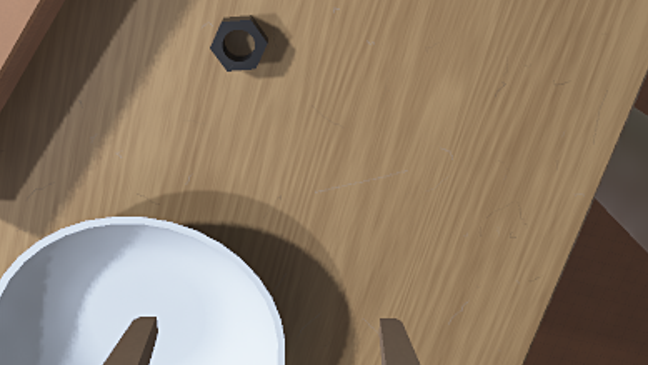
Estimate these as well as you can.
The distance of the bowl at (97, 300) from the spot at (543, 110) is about 208 mm.
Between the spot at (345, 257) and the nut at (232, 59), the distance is 102 mm.
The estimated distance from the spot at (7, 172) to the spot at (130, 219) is 64 mm.
